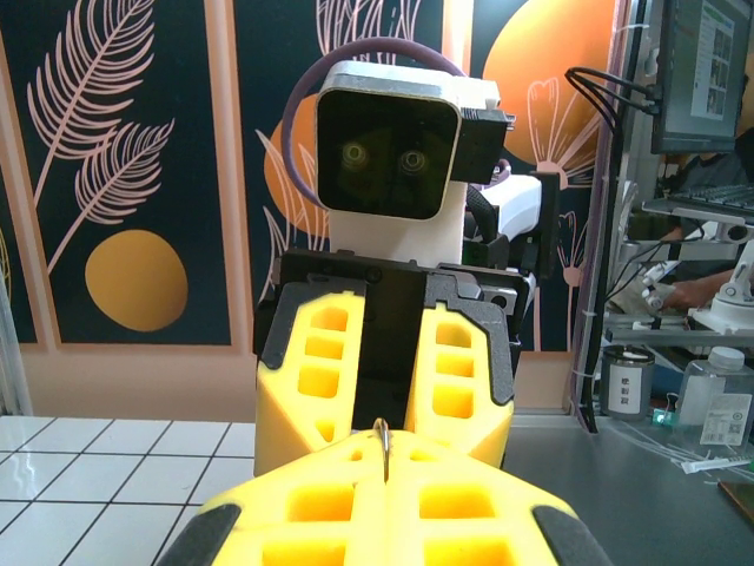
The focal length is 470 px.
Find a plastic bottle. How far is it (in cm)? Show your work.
Location: (715, 413)
Edge pixels: (714, 348), (714, 456)
Apparent size = 456 - 348 = 108 px
Real size ≈ 16.5 cm
Depth = focal length × real size / apparent size = 470 × 16.5 / 108 = 71.8 cm
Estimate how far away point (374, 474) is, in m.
0.073
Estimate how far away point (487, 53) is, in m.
0.683
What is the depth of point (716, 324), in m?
1.104
